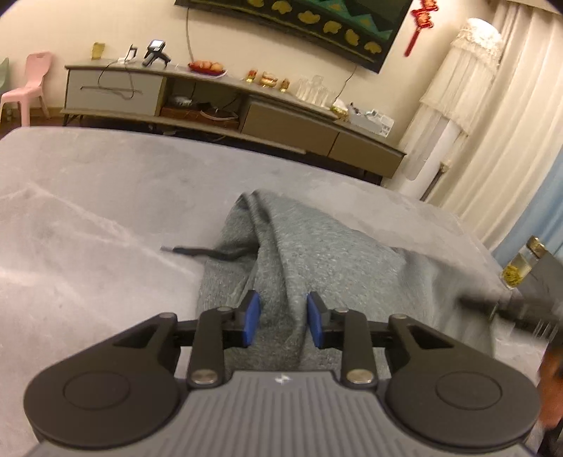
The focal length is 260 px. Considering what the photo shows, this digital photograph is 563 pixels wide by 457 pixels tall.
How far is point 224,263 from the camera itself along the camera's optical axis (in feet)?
0.809

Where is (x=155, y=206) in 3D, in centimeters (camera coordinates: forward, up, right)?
(28.3, 4.2, -14.7)

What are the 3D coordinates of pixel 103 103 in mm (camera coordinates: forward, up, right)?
(1062, 752, -967)

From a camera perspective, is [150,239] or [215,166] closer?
[150,239]

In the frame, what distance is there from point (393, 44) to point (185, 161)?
6.640 ft

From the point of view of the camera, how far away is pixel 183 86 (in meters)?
1.313

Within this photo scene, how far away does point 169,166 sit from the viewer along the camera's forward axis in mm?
355

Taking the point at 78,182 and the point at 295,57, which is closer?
the point at 78,182

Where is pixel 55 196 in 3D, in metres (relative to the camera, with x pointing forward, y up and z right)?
(0.228, 0.054, -0.269)

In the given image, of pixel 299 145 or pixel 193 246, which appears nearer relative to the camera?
pixel 193 246

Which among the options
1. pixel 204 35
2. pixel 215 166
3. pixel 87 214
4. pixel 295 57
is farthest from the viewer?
pixel 295 57

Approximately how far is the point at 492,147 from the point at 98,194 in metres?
2.332

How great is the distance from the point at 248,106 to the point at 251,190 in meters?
1.175

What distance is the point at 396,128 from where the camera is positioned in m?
2.011

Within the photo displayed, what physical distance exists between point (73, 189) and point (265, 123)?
1.322m

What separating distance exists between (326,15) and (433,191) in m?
1.613

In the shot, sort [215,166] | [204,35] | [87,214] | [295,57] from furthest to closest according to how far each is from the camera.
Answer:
1. [295,57]
2. [204,35]
3. [215,166]
4. [87,214]

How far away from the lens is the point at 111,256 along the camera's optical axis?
0.690ft

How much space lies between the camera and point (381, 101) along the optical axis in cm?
181.4

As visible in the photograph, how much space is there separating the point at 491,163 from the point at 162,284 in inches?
89.00

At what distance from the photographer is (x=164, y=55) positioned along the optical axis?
3.622 feet

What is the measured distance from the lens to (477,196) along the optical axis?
1657 millimetres

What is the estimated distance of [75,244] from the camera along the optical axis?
0.654ft
